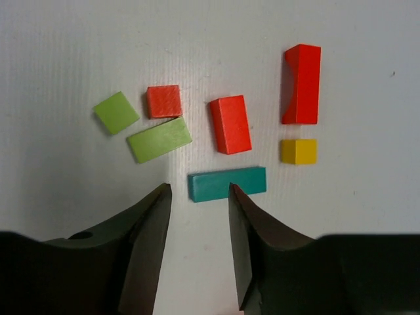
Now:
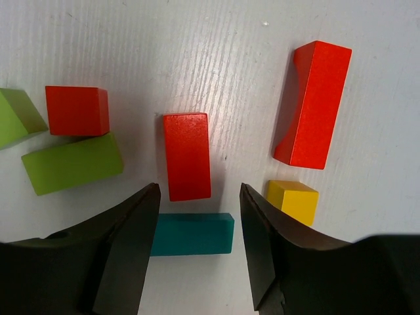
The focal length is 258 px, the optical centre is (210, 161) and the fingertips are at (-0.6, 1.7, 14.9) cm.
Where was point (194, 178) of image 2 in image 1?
[239, 137]
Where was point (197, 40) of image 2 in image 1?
[224, 52]
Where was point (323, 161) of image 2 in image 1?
[316, 119]
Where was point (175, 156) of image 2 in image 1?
[226, 125]
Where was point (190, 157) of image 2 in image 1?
[236, 125]
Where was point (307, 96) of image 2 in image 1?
[300, 79]
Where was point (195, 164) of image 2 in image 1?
[239, 129]
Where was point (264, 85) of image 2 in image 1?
[269, 76]
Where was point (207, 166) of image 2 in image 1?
[247, 129]
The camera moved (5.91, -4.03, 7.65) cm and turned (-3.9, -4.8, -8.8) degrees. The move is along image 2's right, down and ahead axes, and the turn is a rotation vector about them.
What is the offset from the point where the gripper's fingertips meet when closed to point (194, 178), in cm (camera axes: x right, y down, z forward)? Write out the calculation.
Same point in image 1: (239, 137)
Lens distortion: small
With the camera's turn undone = (239, 137) rotated by (3.9, 4.8, 8.8) degrees = (266, 125)
Disparity in x = 266 − 194 = 72 px
Pixels from centre = 266 − 210 = 56 px
Depth = (focal length × move right − pixels from centre × move ahead) / disparity = (258 × 5.91 − 56 × 7.65) / 72 = (1524.78 − 428.4) / 72 = 1096.38 / 72 = 15.2 cm
Right of the camera = (x − centre x) × depth / focal length = (194 − 210) × 15.2 / 258 = -0.9 cm
Down from the camera = (y − centre y) × depth / focal length = (178 − 161) × 15.2 / 258 = 1.0 cm
From the fingertips = (right, down, depth) − fingertips = (-0.9, 1.0, 15.2) − (-0.6, 1.7, 14.9) = (-0.3, -0.7, 0.3) cm
Between the fingers? maybe
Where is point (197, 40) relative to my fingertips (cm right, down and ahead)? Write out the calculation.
Same point in image 1: (224, 52)
Lens distortion: small
With the camera's turn undone = (224, 52) rotated by (3.9, 4.8, 8.8) degrees = (265, 35)
Disparity in x = 265 − 197 = 68 px
Pixels from centre = 265 − 210 = 55 px
Depth = (focal length × move right − pixels from centre × move ahead) / disparity = (258 × 5.91 − 55 × 7.65) / 68 = (1524.78 − 420.75) / 68 = 1104.03 / 68 = 16.2 cm
Right of the camera = (x − centre x) × depth / focal length = (197 − 210) × 16.2 / 258 = -0.8 cm
Down from the camera = (y − centre y) × depth / focal length = (40 − 161) × 16.2 / 258 = -7.6 cm
From the fingertips = (right, down, depth) − fingertips = (-0.8, -7.6, 16.2) − (-0.6, 1.7, 14.9) = (-0.2, -9.3, 1.3) cm
Between the fingers? no
